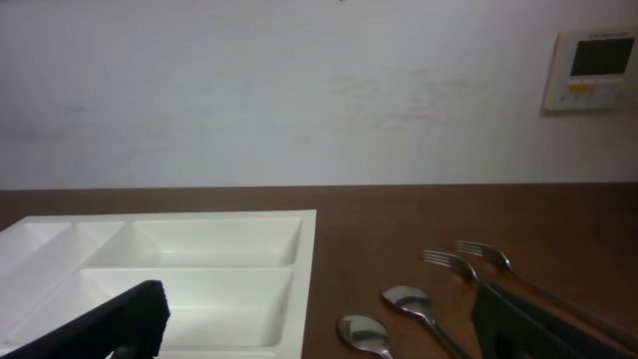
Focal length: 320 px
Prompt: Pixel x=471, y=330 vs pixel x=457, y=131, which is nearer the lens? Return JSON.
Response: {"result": "pixel x=471, y=330"}

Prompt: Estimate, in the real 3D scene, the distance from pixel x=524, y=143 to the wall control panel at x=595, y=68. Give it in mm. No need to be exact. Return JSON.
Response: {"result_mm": 149}

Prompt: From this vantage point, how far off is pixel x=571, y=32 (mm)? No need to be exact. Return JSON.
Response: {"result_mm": 499}

